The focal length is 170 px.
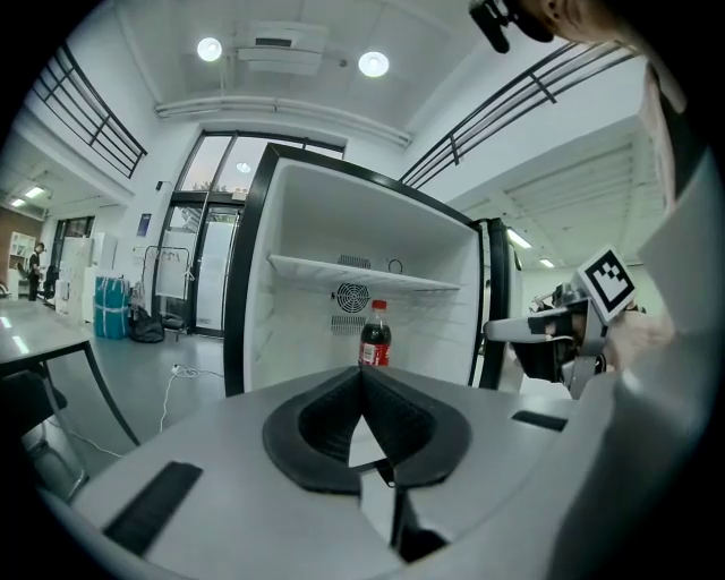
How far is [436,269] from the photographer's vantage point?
15.91 inches

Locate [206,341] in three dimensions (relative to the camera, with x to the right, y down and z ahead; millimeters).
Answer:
(-2674, 931, 2263)

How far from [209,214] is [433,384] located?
12.777ft

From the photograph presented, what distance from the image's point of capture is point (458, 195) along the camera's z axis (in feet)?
6.722

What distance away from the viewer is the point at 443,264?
0.386 meters

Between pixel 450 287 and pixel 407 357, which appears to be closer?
pixel 450 287

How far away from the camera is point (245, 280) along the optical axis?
0.501 feet

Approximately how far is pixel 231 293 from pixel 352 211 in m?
0.221

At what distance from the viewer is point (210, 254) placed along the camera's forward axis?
2430 millimetres

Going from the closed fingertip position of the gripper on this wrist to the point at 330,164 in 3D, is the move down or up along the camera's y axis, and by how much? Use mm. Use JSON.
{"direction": "up", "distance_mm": 220}

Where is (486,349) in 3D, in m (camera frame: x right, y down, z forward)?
(0.226, 0.113, 0.262)

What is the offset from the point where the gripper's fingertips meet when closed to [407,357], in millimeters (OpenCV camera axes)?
(122, 150, 358)

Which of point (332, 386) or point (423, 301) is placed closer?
point (332, 386)

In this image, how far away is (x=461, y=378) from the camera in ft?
1.005

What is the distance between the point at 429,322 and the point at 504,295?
0.624 ft

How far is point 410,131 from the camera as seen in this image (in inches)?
122.98

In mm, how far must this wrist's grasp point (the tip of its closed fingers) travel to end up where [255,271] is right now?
145

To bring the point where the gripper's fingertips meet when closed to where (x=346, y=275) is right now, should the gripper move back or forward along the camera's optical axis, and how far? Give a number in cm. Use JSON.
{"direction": "forward", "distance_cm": 16.6}

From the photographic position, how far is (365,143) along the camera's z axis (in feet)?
10.997

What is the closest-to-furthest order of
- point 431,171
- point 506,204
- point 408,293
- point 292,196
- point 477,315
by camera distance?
point 292,196 → point 477,315 → point 408,293 → point 506,204 → point 431,171

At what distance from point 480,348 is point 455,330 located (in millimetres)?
65

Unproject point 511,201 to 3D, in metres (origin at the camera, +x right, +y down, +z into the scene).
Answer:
(2.238, -1.302, 1.917)

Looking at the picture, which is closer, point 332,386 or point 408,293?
point 332,386

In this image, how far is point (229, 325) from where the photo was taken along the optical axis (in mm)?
143

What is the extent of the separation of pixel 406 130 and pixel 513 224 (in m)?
3.164

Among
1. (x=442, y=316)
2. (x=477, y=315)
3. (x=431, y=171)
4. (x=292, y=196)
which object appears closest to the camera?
(x=292, y=196)

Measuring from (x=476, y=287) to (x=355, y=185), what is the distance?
29.3cm
